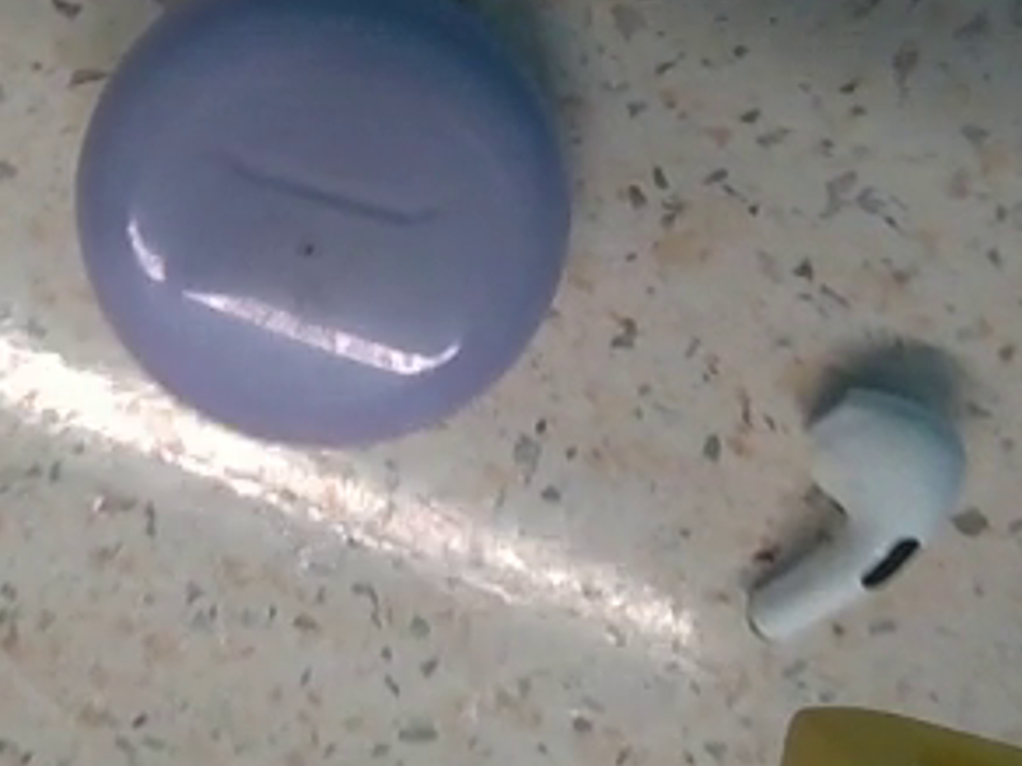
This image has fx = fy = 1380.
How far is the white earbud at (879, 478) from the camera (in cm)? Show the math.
True size: about 2.6 cm
Opposite edges: (829, 620), (908, 400)
Size in pixels = sqrt((908 - 829)^2 + (620 - 400)^2) = 234 px
Distance = focal length * true size / size in pixels = 1380 * 2.6 / 234 = 15.3 cm
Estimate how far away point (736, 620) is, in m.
0.163
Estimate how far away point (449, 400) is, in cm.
14.0
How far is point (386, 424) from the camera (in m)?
0.142
